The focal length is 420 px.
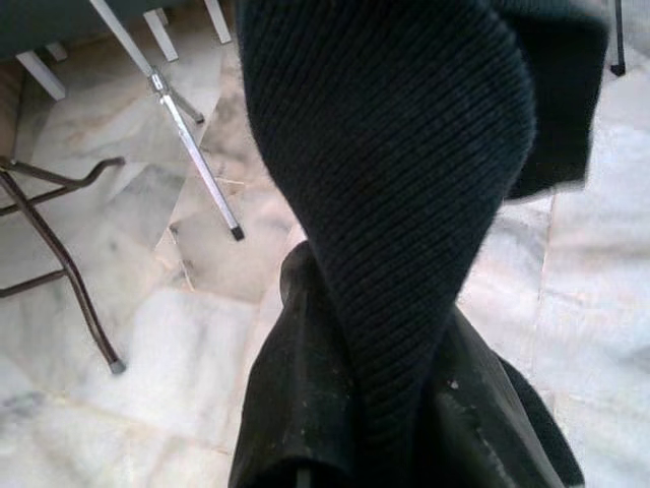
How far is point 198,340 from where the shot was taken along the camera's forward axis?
85.6cm

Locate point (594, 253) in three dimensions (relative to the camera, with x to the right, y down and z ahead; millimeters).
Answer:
(541, 20, 828)

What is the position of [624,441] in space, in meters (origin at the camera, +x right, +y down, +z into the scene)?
(0.475, 0.318, 0.657)

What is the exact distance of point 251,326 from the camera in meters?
0.852

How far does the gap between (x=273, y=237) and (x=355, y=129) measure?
0.903 m

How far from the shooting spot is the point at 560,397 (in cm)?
71.0

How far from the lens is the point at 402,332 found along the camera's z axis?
5.7 cm

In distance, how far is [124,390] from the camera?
0.828m

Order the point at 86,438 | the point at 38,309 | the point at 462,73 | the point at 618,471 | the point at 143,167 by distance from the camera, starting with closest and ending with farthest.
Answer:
the point at 462,73, the point at 618,471, the point at 86,438, the point at 38,309, the point at 143,167

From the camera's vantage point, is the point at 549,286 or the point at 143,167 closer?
the point at 549,286

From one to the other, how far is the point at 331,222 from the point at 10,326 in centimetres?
115.2

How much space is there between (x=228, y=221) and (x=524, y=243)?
0.646 m

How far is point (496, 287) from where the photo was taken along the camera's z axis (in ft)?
2.691

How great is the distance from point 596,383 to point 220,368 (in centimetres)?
69.3

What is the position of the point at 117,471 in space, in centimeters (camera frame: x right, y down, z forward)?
(-39.3, 42.3, 75.9)

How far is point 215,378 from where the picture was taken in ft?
2.666

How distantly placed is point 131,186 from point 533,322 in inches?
40.28

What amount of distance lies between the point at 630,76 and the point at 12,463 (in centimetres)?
163.1

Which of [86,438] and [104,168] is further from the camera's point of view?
[104,168]

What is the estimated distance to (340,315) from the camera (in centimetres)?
6.1

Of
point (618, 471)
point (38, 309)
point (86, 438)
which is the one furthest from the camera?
point (38, 309)

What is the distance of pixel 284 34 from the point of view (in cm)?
5.6

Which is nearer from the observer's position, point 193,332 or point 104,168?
point 193,332
